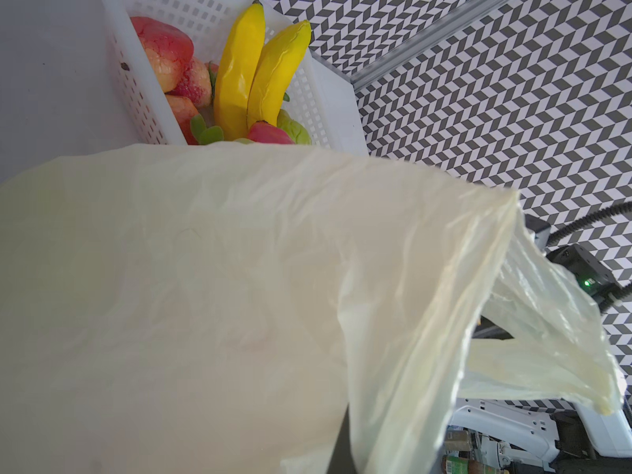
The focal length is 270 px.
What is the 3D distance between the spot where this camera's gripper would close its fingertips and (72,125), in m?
0.344

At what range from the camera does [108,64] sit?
324 millimetres

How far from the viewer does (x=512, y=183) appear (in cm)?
60.9

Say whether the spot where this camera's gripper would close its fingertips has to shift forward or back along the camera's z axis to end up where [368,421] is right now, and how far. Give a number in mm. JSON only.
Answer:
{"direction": "back", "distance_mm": 18}

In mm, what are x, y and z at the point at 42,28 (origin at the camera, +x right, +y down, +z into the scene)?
(-239, -172, 298)

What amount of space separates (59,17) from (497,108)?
2.460 feet

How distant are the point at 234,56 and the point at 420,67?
564 mm

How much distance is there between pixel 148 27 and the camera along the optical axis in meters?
0.294

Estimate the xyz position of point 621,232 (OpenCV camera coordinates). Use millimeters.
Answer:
(672, -15, 492)

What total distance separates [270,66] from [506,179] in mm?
593

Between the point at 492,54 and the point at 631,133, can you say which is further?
the point at 492,54

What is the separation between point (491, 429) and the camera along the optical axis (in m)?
0.398

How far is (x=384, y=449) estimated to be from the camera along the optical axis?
2.37 inches

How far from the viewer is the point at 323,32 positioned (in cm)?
61.7

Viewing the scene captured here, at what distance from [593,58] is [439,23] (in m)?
0.339

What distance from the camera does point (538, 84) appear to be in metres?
0.560

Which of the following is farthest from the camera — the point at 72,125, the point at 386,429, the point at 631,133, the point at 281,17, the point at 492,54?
the point at 492,54

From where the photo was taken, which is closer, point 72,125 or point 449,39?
point 72,125

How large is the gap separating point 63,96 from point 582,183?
0.859 metres

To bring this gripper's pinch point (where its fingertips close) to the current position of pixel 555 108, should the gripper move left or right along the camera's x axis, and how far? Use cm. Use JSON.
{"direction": "right", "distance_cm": 52.3}

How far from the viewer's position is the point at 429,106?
0.708m

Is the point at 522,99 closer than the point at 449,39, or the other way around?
the point at 522,99

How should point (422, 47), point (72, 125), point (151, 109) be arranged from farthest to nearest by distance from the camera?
1. point (422, 47)
2. point (72, 125)
3. point (151, 109)

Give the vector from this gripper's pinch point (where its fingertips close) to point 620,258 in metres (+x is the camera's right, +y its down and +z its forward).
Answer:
(0.665, -0.020, 0.408)

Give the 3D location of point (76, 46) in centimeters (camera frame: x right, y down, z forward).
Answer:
(-22.5, -16.9, 31.3)

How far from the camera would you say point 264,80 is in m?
0.366

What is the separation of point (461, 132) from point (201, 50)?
0.601 metres
